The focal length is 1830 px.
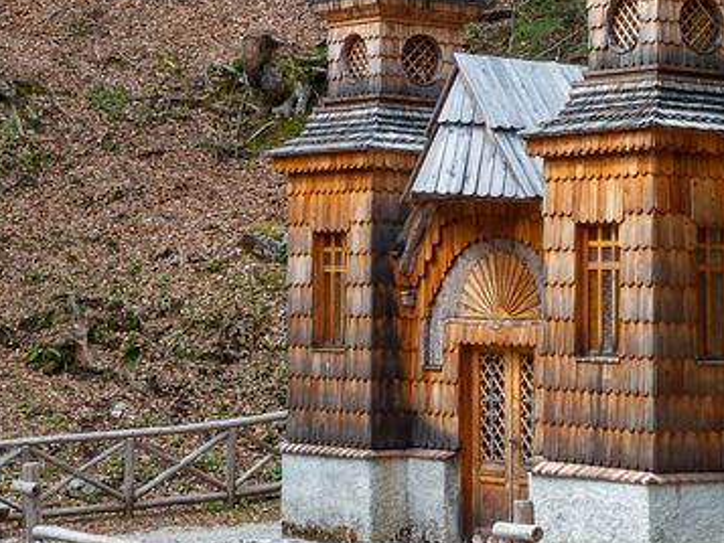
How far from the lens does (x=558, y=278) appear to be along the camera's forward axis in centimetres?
1661

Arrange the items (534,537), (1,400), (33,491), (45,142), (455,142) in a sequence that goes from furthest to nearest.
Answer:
1. (45,142)
2. (1,400)
3. (455,142)
4. (33,491)
5. (534,537)

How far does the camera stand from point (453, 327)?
18661mm

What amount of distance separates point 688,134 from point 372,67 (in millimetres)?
4969

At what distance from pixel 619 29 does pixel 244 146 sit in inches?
483

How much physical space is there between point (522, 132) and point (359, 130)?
2.06 meters

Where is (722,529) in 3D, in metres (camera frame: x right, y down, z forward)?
(3.14, 2.26, 15.86)

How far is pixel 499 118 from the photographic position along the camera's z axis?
18237 mm

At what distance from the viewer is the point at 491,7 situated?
30774mm

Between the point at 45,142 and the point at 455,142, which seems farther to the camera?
the point at 45,142

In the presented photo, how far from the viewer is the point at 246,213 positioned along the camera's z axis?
1057 inches

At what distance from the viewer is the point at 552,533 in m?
16.5

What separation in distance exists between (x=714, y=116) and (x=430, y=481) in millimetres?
5080

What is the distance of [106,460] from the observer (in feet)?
71.6

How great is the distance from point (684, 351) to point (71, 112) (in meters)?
15.2

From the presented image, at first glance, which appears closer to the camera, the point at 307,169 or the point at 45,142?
the point at 307,169

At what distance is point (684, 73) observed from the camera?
53.6 ft

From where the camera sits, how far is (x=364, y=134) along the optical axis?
19.4 meters

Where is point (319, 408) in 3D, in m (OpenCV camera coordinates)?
(-0.43, 1.44, 19.71)

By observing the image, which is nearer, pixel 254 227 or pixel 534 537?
pixel 534 537

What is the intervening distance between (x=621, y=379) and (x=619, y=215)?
1441 mm

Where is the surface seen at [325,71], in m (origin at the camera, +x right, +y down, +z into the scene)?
(-0.58, -3.20, 29.52)

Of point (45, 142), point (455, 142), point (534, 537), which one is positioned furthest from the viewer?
point (45, 142)
